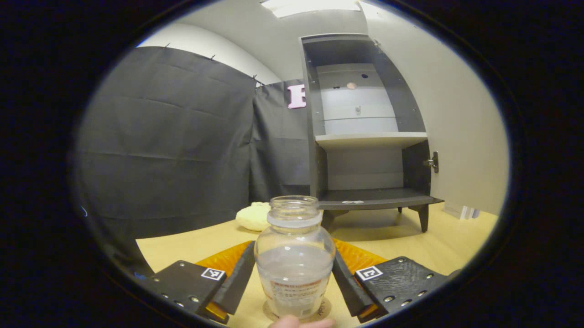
1. i need the depth for the point at <354, 117>
1: 913 millimetres 2: 647 millimetres
2
2. i need the depth for the point at <334, 87>
1: 678 millimetres 2: 3243 millimetres 3: 1483 millimetres
1
3. The bottle seen at <294, 259> or the point at <383, 81>, which one's closer?
1: the bottle seen at <294, 259> 2: the point at <383, 81>
1
4. At what distance from the camera does the point at <342, 127> appear?
1: 665 millimetres 2: 1014 millimetres 3: 286 millimetres 4: 437 millimetres
1
5. Camera distance of the point at <353, 101>?
1: 646 millimetres 2: 1382 millimetres
1
6. what is distance of the point at <280, 244> to the camera
1: 369 millimetres 2: 226 millimetres 3: 84 millimetres 4: 138 millimetres
3
7. how far away is the point at <331, 113> from the camera in this shot
1: 682 millimetres 2: 315 millimetres 3: 146 millimetres 4: 1476 millimetres
1
